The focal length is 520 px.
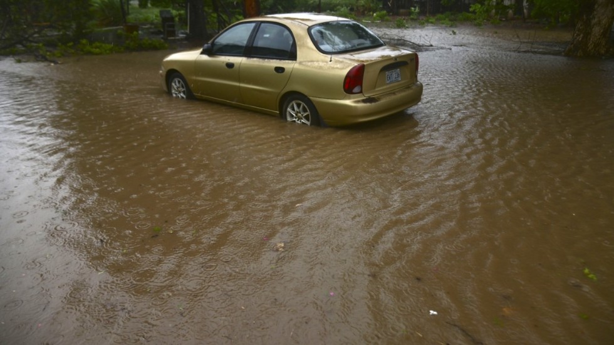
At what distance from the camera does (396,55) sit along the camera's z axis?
7.23 m

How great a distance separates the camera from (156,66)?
13984mm

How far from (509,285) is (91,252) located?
3.22 meters

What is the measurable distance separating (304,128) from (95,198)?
10.2 feet

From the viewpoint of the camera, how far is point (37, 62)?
1466 centimetres

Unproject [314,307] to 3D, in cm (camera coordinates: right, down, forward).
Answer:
(5, 90, 343)

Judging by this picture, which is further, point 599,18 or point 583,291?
point 599,18

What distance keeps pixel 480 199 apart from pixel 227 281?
8.59ft

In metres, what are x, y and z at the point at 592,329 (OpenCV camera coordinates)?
(1.75, 0.96, 3.16)

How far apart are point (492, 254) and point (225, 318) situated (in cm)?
210

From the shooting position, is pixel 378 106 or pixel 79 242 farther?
pixel 378 106

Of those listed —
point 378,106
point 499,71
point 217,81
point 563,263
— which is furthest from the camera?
point 499,71

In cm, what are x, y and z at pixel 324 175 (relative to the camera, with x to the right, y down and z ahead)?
(19, 3, 565)

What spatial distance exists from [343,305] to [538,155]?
3828 mm

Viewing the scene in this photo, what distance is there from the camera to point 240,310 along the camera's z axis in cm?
341

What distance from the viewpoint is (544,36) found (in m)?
20.4

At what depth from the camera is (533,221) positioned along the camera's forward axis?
450 cm

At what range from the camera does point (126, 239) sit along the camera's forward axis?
4.38m

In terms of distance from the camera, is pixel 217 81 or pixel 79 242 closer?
pixel 79 242

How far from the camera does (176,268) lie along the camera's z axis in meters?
3.91

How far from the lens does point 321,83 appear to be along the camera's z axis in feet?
22.9

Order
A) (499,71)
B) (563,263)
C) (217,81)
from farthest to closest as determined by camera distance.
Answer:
1. (499,71)
2. (217,81)
3. (563,263)

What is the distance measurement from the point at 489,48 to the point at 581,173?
1212 centimetres
